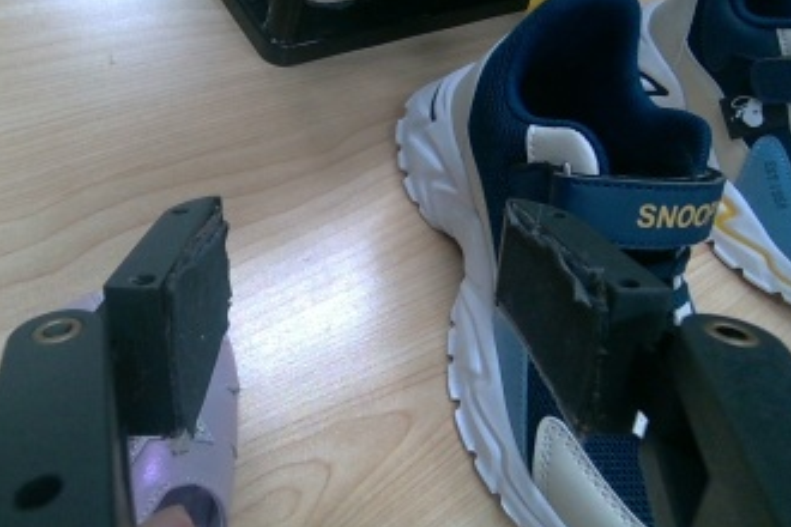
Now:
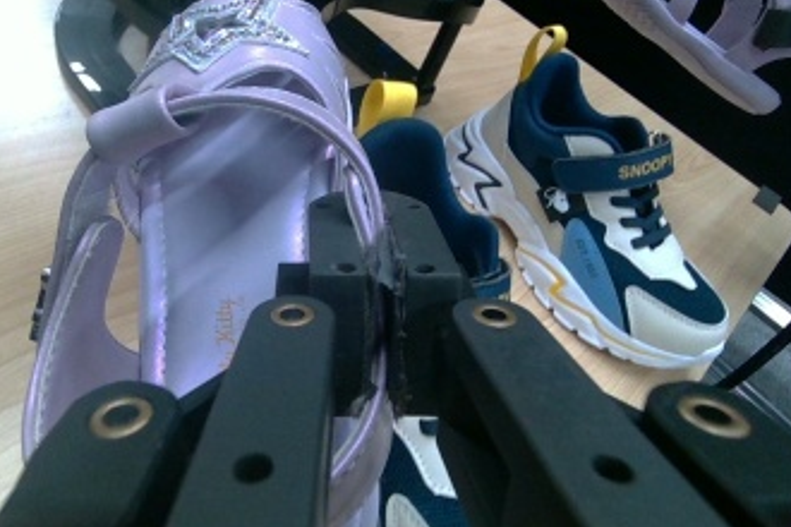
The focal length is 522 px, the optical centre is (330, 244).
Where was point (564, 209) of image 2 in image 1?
[756, 123]
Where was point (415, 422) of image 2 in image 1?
hidden
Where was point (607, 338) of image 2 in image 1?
[783, 282]
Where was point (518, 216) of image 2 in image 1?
hidden
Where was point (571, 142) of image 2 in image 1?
[785, 37]
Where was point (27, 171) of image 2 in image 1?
[144, 36]
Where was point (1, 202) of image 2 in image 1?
[119, 66]
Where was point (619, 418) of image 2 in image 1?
on the gripper
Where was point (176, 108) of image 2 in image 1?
out of view
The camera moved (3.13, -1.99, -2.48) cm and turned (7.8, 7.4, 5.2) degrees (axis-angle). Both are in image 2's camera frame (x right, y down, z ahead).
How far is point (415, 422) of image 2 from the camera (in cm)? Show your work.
Same point in image 1: hidden, so can't triangulate
Depth by eye ≈ 19.6 cm
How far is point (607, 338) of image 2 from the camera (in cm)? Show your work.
Same point in image 1: (783, 282)
Lens distortion: small
Without the rotation = (783, 282) rotated by (-7.8, -7.4, -5.2) degrees = (686, 312)
Shift in x = 686 - 607 = 79 px
Pixels from centre = 686 - 330 = 356 px
Depth = (focal length · move right - pixels from centre · move ahead) / shift = (522 · 3.13 - 356 · (-2.48)) / 79 = (1633.86 - (-882.88)) / 79 = 2516.74 / 79 = 31.9 cm
